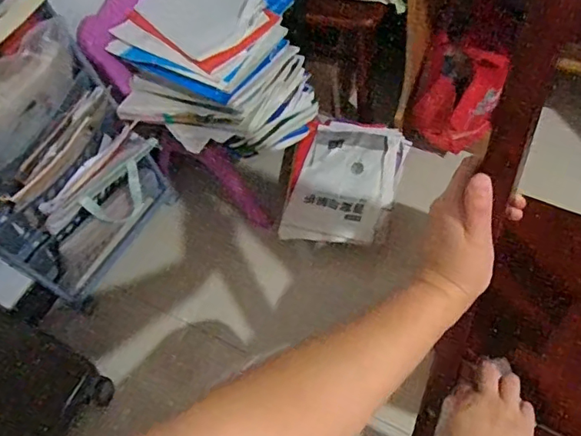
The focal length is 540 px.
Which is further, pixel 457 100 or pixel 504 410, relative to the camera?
pixel 457 100

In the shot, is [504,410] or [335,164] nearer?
[504,410]

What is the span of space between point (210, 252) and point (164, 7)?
1.921 feet

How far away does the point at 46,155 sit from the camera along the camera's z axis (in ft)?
3.09

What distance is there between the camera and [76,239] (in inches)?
41.22

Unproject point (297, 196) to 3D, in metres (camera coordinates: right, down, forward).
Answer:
(0.017, -0.051, 1.244)

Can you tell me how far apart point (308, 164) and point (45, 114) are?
569 mm

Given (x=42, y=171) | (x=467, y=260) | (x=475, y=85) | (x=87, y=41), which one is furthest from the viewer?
(x=475, y=85)

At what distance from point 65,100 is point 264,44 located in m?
0.37

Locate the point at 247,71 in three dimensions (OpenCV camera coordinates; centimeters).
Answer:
(-8.2, -27.9, 101.9)

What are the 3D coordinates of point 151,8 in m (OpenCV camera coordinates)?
(-0.288, -0.436, 1.118)

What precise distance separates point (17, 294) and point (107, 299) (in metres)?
0.23

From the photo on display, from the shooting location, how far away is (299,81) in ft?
3.66

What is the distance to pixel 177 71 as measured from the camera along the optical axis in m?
0.99

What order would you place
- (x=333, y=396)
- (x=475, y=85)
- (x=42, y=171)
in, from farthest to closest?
(x=475, y=85), (x=42, y=171), (x=333, y=396)

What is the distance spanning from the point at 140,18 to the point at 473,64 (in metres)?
0.73

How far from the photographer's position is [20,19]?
2.675ft

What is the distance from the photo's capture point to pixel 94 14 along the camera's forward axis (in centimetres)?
108.4

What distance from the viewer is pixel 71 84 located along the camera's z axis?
0.93 metres

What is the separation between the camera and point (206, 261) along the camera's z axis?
1.37 m

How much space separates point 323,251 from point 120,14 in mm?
665

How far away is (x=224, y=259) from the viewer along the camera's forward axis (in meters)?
1.35
